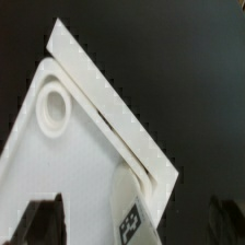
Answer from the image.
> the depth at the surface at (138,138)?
20.3 cm
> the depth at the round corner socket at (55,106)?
20.3 cm
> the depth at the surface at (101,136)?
21.8 cm
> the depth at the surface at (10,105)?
19.7 cm
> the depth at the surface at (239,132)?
26.1 cm
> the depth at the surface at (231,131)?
25.8 cm
